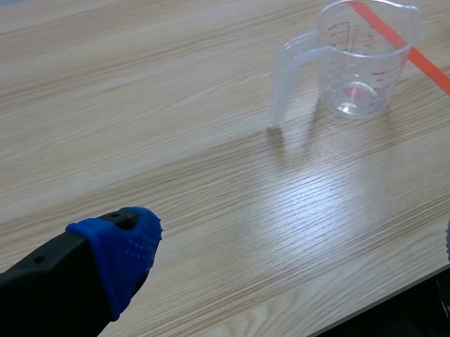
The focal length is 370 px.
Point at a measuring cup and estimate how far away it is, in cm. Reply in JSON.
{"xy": [361, 65], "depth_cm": 30.7}
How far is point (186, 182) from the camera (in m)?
0.339
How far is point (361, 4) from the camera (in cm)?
34.7
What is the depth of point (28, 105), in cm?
40.1
